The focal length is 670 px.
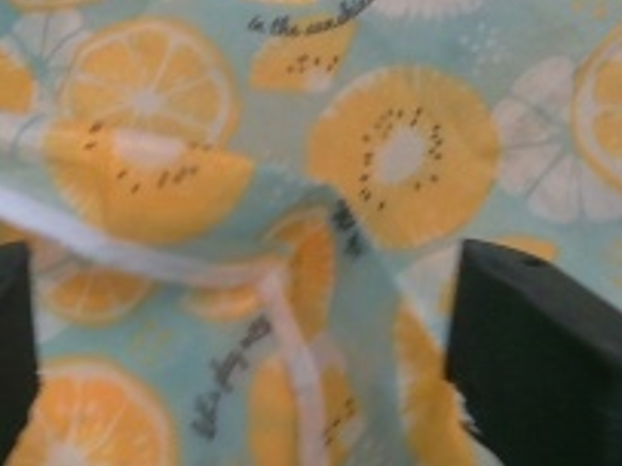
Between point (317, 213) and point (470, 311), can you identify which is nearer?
point (470, 311)

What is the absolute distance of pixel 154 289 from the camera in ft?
0.530

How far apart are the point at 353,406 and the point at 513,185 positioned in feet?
0.217

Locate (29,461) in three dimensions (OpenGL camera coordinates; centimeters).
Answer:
(-6.2, -5.1, -13.8)

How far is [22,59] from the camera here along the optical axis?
183mm

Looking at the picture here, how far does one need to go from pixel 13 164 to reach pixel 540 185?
0.132m

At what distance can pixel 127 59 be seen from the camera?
0.585ft

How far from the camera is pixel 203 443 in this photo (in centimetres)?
14.7

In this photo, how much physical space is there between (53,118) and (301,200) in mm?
72

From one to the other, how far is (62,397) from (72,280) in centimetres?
3.1

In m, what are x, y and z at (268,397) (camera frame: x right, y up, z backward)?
(-0.010, -0.038, -0.153)

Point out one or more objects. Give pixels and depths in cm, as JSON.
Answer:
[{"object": "white-trimmed fabric", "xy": [301, 400], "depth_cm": 15.4}]

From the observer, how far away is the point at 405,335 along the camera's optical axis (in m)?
0.160

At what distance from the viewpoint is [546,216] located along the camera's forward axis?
172 mm

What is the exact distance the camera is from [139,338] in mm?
156

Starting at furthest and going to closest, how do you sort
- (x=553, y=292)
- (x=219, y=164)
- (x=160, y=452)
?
1. (x=219, y=164)
2. (x=160, y=452)
3. (x=553, y=292)

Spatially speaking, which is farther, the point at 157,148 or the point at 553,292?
the point at 157,148

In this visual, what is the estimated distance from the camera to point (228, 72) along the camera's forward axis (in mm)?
177
